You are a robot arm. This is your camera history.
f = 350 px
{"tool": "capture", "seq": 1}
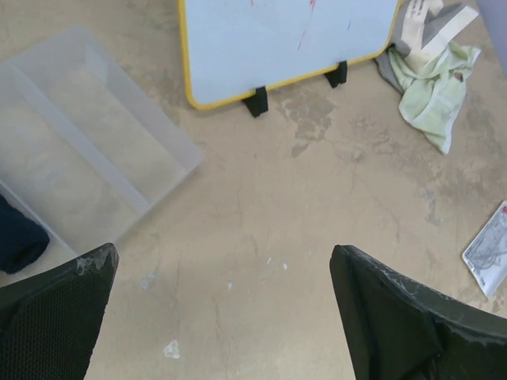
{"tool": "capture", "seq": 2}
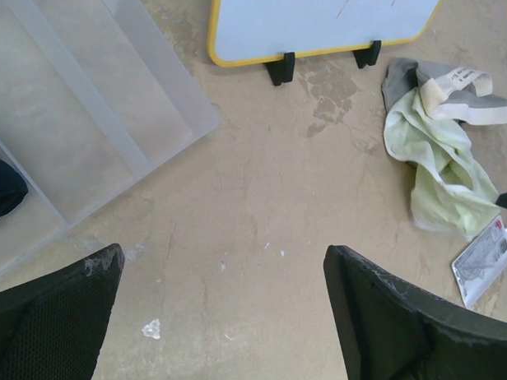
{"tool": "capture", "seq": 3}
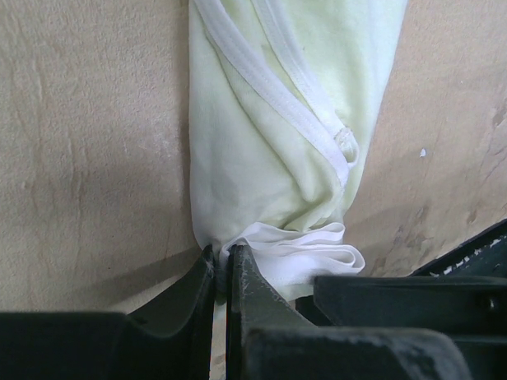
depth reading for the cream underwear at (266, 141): 14.0 centimetres
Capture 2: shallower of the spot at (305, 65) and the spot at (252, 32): the spot at (252, 32)
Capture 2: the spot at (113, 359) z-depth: 28.6 centimetres
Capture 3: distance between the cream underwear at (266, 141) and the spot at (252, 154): 0.8 centimetres
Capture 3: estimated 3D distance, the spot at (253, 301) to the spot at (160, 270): 6.5 centimetres
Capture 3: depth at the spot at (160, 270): 14.2 centimetres
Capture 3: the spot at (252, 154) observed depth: 13.8 centimetres
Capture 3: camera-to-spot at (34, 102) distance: 9.9 centimetres
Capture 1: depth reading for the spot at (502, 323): 8.1 centimetres
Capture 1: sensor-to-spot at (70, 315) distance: 10.8 centimetres
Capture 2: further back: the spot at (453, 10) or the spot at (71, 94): the spot at (453, 10)
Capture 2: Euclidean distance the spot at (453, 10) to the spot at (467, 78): 14.8 centimetres
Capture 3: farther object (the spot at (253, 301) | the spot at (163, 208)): the spot at (163, 208)
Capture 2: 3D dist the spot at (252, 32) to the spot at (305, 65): 11.4 centimetres
